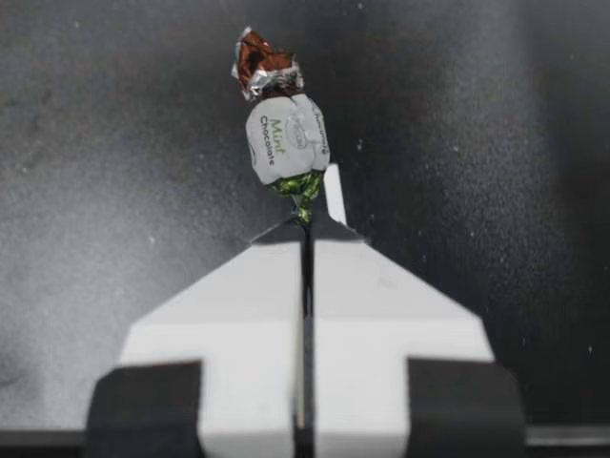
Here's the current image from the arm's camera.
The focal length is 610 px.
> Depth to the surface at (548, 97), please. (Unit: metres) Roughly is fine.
0.35
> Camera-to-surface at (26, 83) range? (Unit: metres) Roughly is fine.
0.41
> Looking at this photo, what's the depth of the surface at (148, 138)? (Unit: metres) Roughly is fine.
0.38
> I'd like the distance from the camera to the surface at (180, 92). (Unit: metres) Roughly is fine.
0.39
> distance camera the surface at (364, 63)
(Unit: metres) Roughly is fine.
0.38
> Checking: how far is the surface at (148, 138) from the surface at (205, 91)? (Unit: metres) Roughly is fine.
0.05
